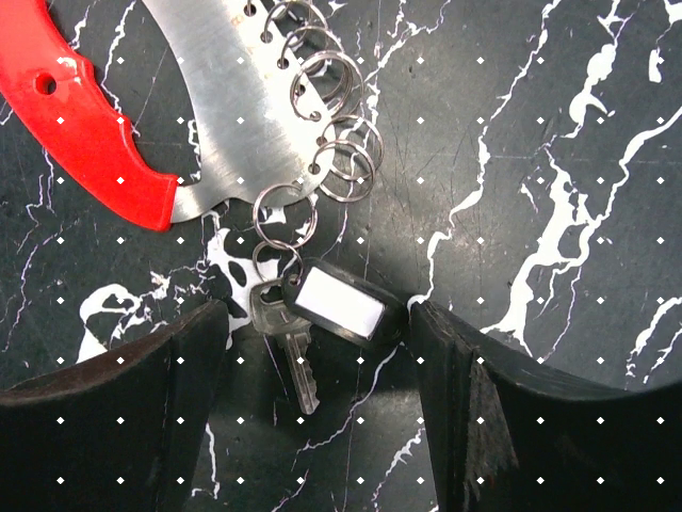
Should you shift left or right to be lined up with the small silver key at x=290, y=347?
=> left
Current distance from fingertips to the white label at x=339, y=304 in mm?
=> 7
